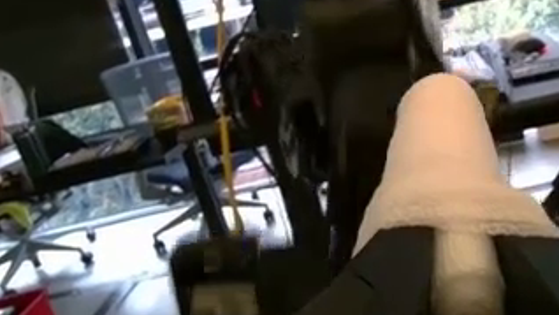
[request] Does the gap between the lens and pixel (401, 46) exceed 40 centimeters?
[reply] no
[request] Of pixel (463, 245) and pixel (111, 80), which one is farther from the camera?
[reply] pixel (111, 80)
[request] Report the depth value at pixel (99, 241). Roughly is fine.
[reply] 371 centimeters
